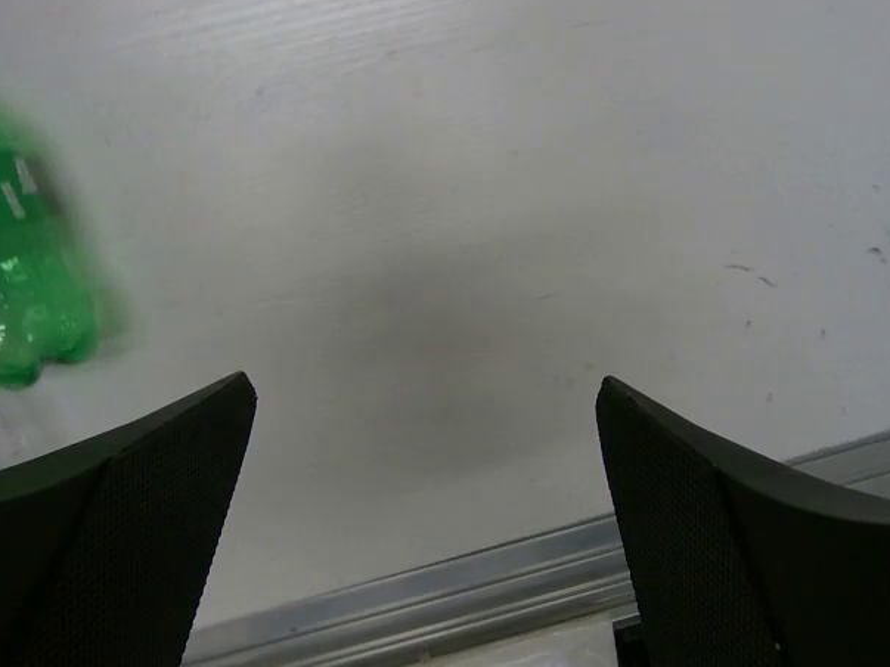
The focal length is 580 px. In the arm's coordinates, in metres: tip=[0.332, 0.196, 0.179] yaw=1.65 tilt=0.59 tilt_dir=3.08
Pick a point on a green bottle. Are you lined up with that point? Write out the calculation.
Green bottle: pixel (19, 276)
Where the gripper would land: (407, 258)
Gap right in the picture ≈ -0.168 m
Gap up in the picture ≈ 0.002 m
Picture right, in the arm's axes = (cos(yaw), sin(yaw)) = (cos(1.65), sin(1.65)) = (-0.079, 0.997)
Picture up, in the arm's axes = (-sin(yaw), cos(yaw)) = (-0.997, -0.079)
Move = gap right · picture right + gap up · picture up = -0.168 · (-0.079, 0.997) + 0.002 · (-0.997, -0.079) = (0.011, -0.168) m
New position = tip + move = (0.332, 0.196) + (0.011, -0.168) = (0.343, 0.028) m
Distance to move = √(0.011² + (-0.168)²) = 0.168 m
Lined up (within 0.02 m)? 0.168 ≥ 0.02, so no
